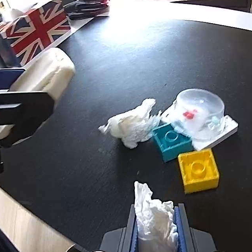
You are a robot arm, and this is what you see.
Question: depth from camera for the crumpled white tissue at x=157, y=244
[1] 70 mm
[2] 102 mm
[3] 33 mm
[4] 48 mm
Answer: 2

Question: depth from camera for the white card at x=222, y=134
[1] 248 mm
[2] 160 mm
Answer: 1

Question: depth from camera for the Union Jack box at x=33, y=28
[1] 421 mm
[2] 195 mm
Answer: 1

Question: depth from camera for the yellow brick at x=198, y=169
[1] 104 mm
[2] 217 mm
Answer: 2

